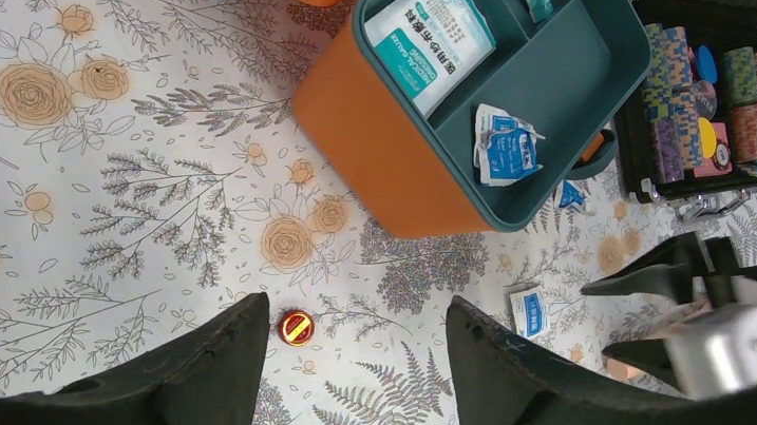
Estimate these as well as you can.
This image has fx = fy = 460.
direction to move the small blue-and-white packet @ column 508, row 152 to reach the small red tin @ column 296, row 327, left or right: left
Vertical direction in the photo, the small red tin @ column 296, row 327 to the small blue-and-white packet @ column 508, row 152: up.
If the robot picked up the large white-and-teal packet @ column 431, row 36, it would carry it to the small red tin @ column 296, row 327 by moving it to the left in the frame.
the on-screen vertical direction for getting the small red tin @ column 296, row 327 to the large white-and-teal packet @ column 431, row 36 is up
